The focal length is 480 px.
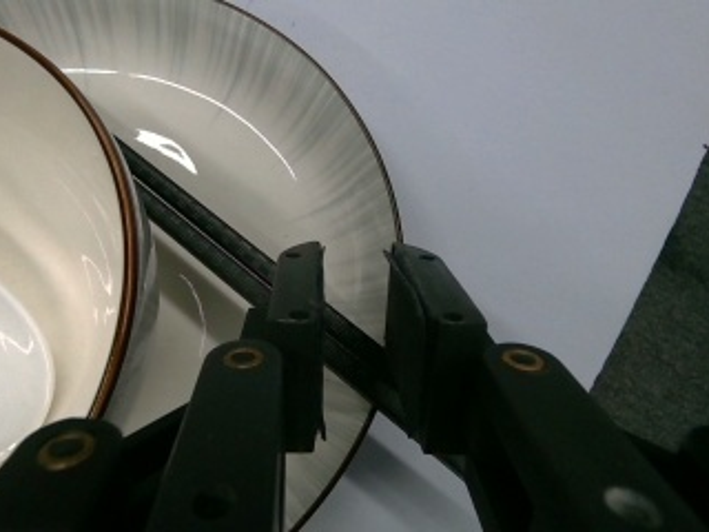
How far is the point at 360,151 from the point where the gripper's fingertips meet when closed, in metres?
0.049

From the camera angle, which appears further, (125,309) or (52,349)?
(52,349)

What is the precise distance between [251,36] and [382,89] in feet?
0.178

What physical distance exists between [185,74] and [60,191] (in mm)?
60

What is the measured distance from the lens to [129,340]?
0.075m

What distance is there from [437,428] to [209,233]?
0.232 feet

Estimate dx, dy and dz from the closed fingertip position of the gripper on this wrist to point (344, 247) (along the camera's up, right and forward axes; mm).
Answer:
(14, -2, 30)

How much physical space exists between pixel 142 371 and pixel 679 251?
1001mm

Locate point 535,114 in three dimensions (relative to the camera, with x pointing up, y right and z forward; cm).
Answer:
(5.8, 6.8, 18.9)

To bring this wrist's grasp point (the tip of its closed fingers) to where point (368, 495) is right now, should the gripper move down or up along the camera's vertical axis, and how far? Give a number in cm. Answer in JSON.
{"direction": "down", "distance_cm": 5.7}

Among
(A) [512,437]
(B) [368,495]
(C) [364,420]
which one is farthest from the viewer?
(B) [368,495]

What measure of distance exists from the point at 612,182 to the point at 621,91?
0.135 feet

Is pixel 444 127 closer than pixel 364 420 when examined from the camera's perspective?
No

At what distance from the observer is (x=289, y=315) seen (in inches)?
3.11

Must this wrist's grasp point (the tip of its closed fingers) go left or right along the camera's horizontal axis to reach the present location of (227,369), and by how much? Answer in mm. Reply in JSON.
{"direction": "left", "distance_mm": 17}

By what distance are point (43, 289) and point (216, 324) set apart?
0.048 meters

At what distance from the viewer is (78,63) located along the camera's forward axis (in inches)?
5.89

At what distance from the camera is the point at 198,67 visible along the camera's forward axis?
0.152 meters

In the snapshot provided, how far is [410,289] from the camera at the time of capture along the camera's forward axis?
90 millimetres

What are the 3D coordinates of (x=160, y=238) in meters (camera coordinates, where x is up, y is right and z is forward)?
(0.008, -0.059, 0.141)

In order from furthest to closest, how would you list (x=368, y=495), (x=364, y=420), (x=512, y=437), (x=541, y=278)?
(x=541, y=278)
(x=368, y=495)
(x=364, y=420)
(x=512, y=437)

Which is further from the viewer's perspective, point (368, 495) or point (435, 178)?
point (435, 178)

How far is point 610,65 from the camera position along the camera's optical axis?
20.2 cm

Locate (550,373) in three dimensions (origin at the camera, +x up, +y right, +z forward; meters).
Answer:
(-0.015, 0.028, 0.071)

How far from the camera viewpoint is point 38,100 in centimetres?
9.3

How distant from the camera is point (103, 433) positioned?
0.058 metres

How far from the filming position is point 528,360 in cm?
7.5
